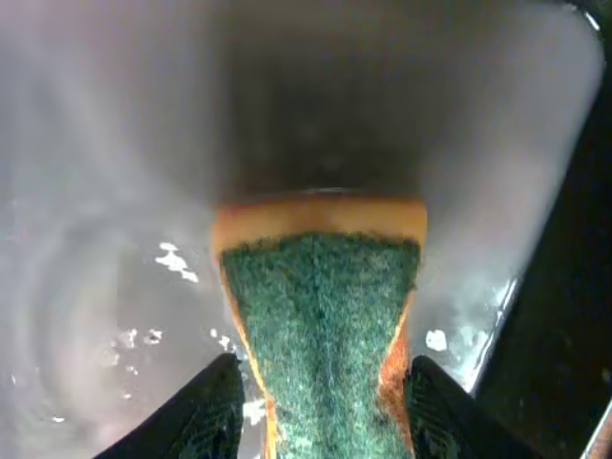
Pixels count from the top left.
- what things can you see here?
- a green and orange sponge, a shiny grey surface, two black gripper fingers
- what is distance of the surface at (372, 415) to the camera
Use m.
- ~0.092 m.
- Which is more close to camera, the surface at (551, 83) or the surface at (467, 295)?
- The surface at (551, 83).
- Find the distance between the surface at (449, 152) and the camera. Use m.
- ~0.115 m.
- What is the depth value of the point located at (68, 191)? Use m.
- ~0.119 m.
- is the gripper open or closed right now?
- open, with its fingers apart
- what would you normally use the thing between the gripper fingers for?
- scrubbing or washing dishes
